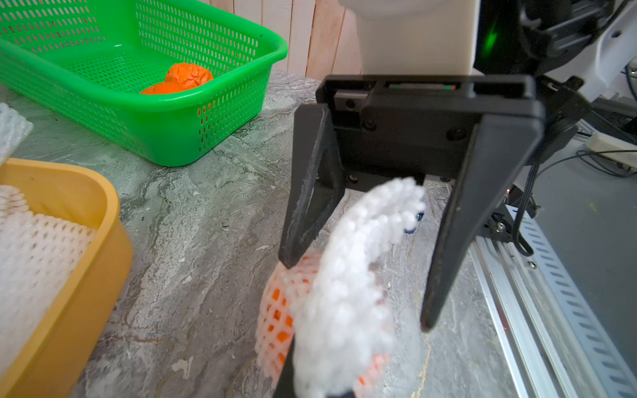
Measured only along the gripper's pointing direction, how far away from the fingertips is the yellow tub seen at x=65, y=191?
0.087 m more.
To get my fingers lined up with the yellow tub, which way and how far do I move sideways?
I'd say 0.181 m to the left.
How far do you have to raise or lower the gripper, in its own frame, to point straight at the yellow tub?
Nudge it 0.022 m up.
